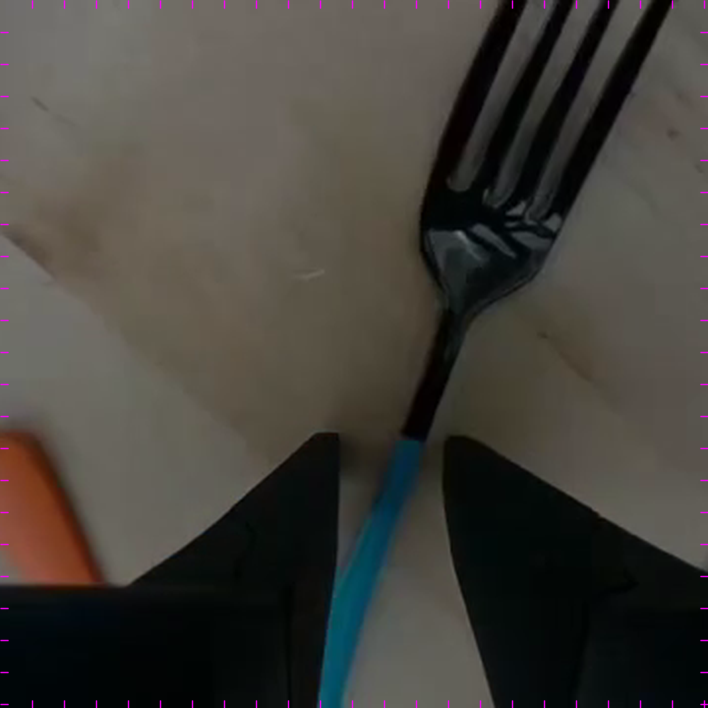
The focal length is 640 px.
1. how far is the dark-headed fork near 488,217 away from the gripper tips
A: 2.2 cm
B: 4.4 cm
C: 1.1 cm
B
